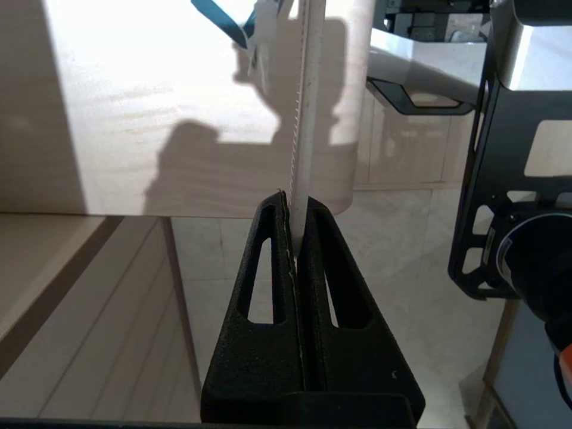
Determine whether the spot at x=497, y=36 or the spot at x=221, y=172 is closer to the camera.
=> the spot at x=221, y=172
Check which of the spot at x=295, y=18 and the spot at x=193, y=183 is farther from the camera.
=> the spot at x=193, y=183
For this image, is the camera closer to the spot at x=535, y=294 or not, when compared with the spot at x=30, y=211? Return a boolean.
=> false
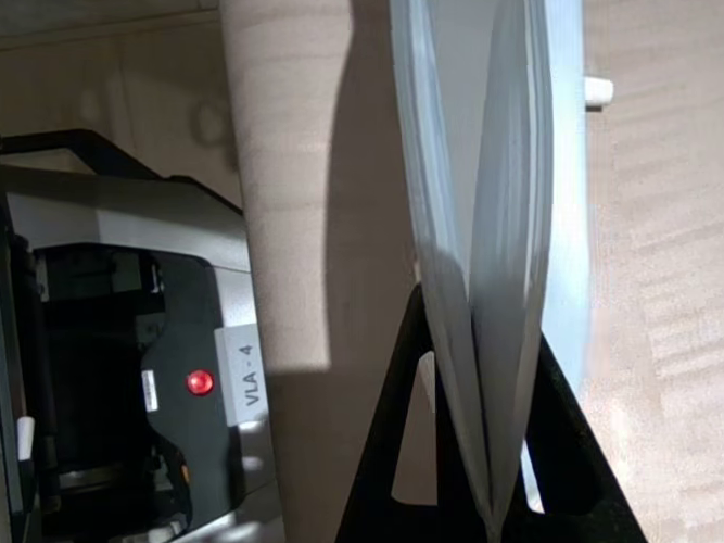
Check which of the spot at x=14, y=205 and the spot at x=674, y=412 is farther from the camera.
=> the spot at x=14, y=205
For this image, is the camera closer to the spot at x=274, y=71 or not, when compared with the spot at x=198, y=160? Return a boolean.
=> true
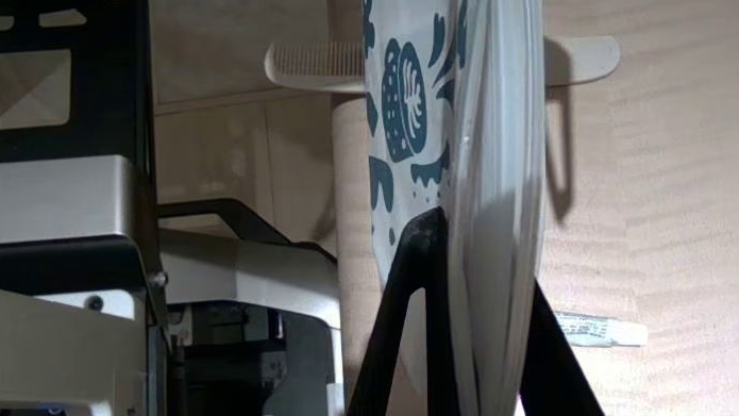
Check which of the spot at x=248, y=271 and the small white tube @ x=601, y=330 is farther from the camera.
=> the spot at x=248, y=271
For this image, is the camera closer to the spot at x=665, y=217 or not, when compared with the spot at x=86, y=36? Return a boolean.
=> true
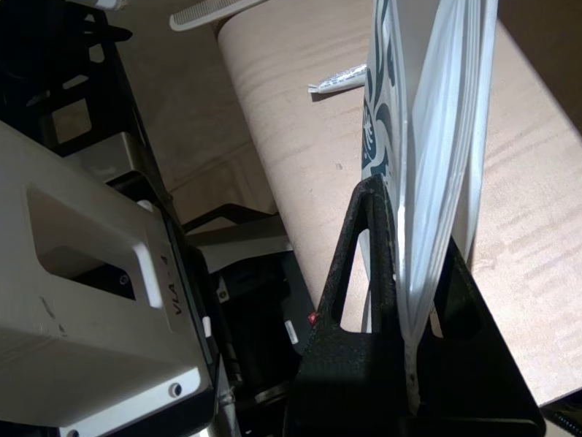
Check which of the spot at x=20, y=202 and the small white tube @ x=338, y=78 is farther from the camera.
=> the small white tube @ x=338, y=78
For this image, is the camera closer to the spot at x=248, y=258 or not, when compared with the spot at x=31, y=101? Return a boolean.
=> false
